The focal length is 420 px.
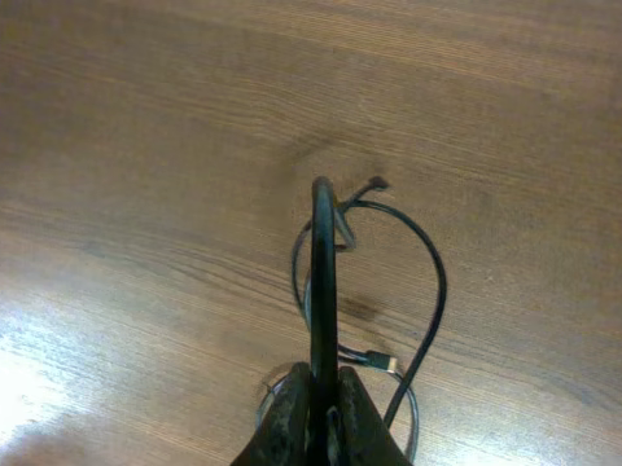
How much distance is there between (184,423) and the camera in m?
0.447

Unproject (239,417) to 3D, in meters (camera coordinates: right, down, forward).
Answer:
(-0.074, 0.190, 0.436)

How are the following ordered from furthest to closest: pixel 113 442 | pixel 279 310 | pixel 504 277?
pixel 113 442, pixel 279 310, pixel 504 277

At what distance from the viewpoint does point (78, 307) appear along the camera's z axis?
473mm

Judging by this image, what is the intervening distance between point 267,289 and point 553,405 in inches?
11.62

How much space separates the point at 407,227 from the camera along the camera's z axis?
41.0 centimetres

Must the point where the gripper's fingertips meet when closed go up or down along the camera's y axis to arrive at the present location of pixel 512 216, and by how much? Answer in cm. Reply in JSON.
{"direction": "up", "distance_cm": 5.0}

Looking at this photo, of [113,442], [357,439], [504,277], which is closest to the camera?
[357,439]

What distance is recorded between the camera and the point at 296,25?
43.7cm

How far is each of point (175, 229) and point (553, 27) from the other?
42.9 centimetres

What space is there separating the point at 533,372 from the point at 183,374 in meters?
0.349

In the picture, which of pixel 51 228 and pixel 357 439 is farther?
pixel 51 228

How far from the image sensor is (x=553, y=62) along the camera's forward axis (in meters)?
0.389

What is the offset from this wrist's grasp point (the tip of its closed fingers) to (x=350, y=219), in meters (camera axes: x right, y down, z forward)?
(0.036, -0.048, 0.326)

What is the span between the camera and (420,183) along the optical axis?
409 mm

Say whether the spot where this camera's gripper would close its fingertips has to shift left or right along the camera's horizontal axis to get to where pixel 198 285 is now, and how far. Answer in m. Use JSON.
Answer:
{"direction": "left", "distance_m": 0.121}

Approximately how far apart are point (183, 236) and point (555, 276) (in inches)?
14.68

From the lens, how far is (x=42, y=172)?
0.486 metres

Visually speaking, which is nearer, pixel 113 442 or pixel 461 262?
pixel 461 262

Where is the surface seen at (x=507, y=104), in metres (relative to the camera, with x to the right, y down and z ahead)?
(0.190, -0.124, 0.396)

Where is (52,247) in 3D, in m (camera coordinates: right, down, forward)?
(-0.289, 0.017, 0.481)

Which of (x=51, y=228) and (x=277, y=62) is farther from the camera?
(x=51, y=228)

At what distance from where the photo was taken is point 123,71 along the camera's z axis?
47.1 centimetres

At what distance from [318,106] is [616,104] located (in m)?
0.283

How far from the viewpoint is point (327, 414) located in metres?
0.082

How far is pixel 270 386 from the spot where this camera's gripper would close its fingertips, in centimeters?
36.1

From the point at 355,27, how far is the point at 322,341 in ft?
1.338
